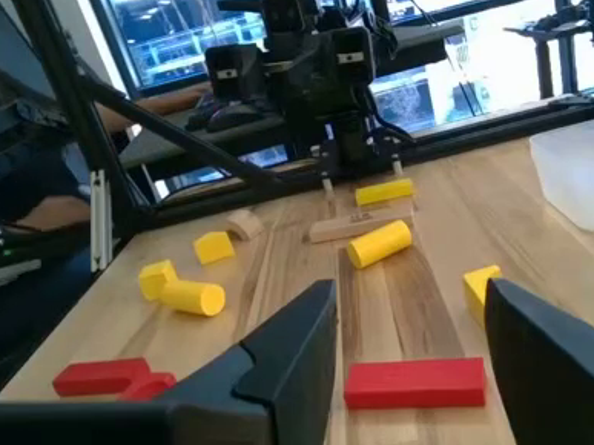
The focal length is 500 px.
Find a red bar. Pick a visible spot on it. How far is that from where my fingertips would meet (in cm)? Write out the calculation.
Where the fingertips would meet: pixel (419, 301), depth: about 10.9 cm
Red bar: pixel (444, 382), depth: about 31.2 cm
Ahead = object depth - fingertip depth = 31.2 - 10.9 = 20.3 cm
Right of the fingertips: about 3.5 cm
Down from the fingertips: about 8.6 cm
Total distance = sqrt(ahead^2 + right^2 + down^2) = sqrt(20.3^2 + 3.5^2 + 8.6^2) = 22.3 cm
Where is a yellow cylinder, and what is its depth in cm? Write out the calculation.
Position in the image: (386, 241)
Edges: (350, 257), (408, 230)
Size in pixels = sqrt((408 - 350)^2 + (257 - 230)^2) = 64 px
Real size: about 6.5 cm
Depth = focal length * real size / size in pixels = 500 * 6.5 / 64 = 50.8 cm
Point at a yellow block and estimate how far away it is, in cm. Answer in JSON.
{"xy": [471, 284], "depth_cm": 37.6}
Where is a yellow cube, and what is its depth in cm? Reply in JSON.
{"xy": [212, 246], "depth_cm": 58.8}
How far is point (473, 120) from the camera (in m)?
0.831
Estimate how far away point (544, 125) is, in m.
0.756
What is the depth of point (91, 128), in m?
0.693
